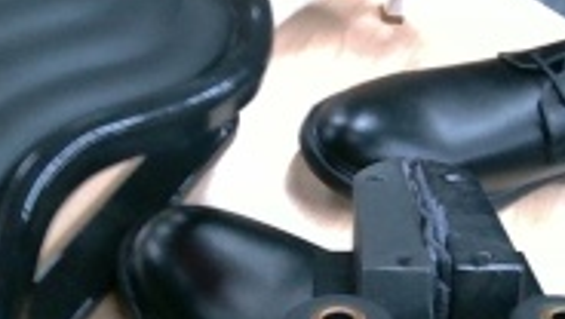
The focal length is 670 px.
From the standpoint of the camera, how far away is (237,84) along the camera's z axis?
281 mm

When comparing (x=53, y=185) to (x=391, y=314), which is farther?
(x=53, y=185)

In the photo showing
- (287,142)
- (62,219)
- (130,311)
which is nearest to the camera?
(130,311)

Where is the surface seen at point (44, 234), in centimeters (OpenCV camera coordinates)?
(-7.9, 2.5, 22.9)

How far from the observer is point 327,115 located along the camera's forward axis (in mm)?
367

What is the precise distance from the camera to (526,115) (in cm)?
36.4

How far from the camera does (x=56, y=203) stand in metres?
0.235

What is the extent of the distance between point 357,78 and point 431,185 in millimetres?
344

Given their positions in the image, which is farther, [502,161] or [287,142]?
[287,142]

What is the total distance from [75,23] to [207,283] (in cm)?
11.7

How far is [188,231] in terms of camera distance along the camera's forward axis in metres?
0.298

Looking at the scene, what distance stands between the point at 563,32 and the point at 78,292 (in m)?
0.413

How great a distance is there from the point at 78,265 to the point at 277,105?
0.156 m

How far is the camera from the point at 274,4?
0.408m

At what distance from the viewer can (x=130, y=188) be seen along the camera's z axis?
0.349 m

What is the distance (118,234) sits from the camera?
33.5cm

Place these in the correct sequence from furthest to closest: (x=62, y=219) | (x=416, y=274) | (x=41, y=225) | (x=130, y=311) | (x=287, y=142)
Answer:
(x=287, y=142), (x=62, y=219), (x=130, y=311), (x=41, y=225), (x=416, y=274)

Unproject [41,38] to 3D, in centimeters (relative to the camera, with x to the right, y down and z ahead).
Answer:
(-8.9, -4.5, 26.0)

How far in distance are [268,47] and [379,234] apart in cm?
22.0

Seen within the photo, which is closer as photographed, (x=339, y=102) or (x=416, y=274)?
(x=416, y=274)

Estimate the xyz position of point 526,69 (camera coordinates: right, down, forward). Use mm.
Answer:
(140, -52, 375)

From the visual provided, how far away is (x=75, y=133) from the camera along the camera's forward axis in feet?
0.803

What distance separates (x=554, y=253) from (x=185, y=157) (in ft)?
0.753
